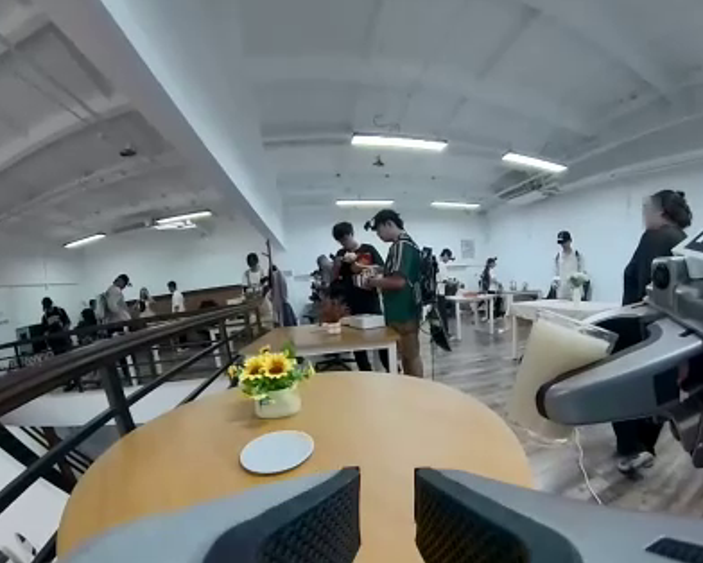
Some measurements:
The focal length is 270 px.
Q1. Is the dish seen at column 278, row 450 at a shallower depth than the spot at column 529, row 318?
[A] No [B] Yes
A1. B

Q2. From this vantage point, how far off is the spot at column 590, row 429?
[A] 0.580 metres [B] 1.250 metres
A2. B

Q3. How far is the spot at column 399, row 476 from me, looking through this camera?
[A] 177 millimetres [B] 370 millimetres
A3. B

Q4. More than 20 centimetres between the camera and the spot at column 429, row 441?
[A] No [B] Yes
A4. B

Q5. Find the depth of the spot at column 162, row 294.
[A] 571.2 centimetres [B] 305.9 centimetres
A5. A

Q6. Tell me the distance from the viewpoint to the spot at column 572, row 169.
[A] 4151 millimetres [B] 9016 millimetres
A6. A

